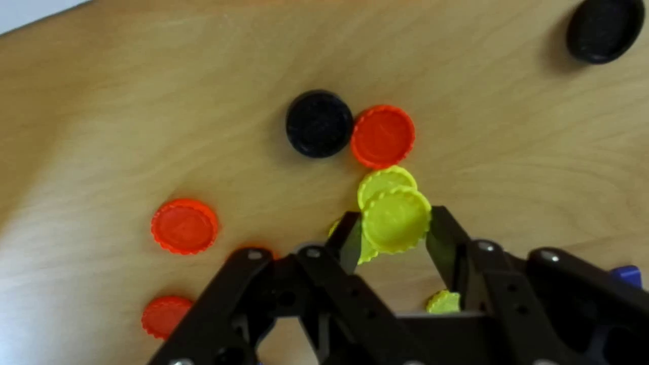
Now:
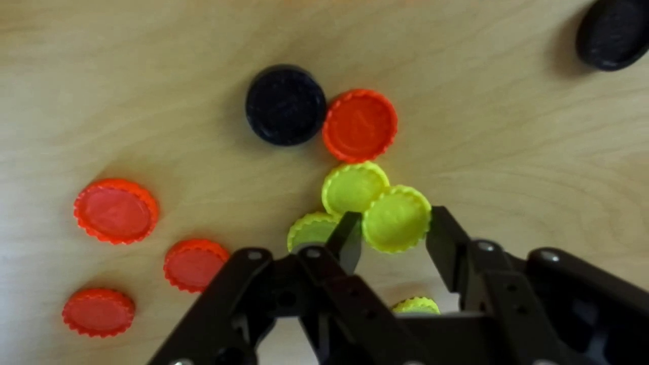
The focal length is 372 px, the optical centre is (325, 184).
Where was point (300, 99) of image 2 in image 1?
[330, 117]
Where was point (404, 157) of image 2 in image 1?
[424, 158]
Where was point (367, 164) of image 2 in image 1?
[395, 168]
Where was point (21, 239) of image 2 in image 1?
[108, 256]
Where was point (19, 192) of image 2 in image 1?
[106, 217]
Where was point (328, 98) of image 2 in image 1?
[354, 114]
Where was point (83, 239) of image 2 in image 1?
[157, 252]
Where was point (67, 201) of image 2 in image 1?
[145, 220]
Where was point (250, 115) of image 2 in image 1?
[290, 135]
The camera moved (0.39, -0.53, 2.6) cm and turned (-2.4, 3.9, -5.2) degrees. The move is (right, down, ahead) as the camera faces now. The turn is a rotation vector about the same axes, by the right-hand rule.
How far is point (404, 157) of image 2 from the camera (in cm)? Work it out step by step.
Same point in image 1: (424, 158)
Lens distortion: small
Corrected for the turn = (424, 158) rotated by (2.4, -3.9, 5.2) degrees = (400, 151)
Disparity in y = 151 - 157 = -6 px, too small to triangulate
Depth ~ 17.7 cm
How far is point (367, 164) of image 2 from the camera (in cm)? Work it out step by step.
Same point in image 1: (395, 168)
Lens distortion: small
Corrected for the turn = (395, 168) rotated by (2.4, -3.9, 5.2) degrees = (371, 158)
Disparity in y = 158 - 164 = -6 px, too small to triangulate
Depth ~ 16.9 cm
